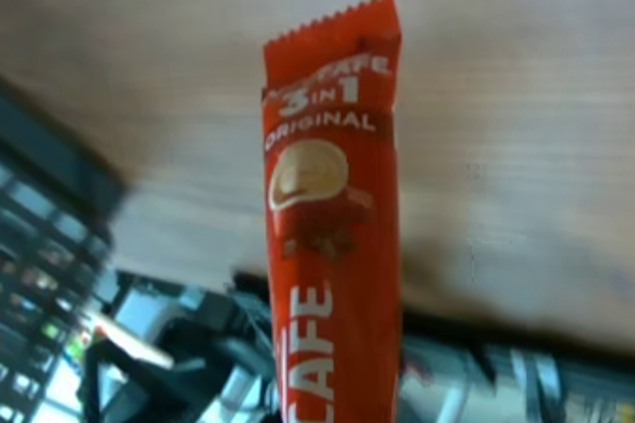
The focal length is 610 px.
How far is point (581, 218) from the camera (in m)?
0.267
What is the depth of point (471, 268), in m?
0.352
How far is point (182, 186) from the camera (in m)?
0.424
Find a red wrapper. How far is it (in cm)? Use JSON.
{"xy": [332, 60], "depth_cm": 10.6}
